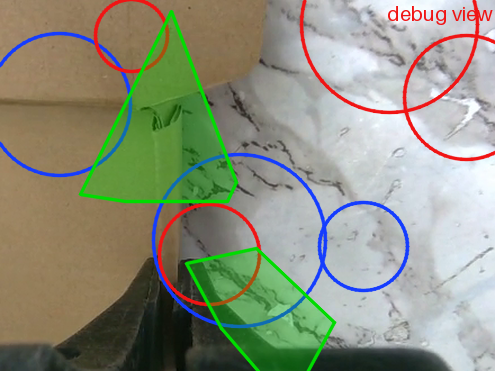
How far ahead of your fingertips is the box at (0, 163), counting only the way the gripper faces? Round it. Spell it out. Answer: Three centimetres.
